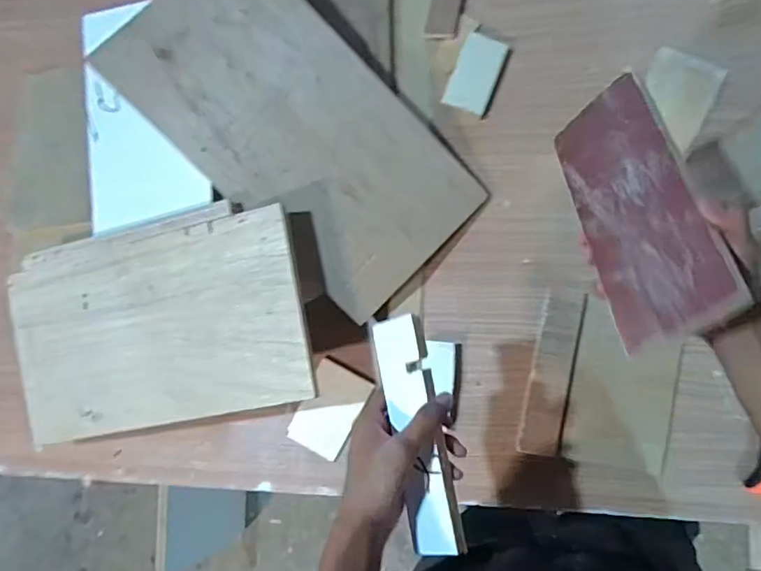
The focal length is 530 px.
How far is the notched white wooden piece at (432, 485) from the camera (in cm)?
46.3
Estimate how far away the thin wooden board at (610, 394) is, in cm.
64.7
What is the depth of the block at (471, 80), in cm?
68.8
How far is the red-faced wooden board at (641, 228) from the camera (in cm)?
43.5
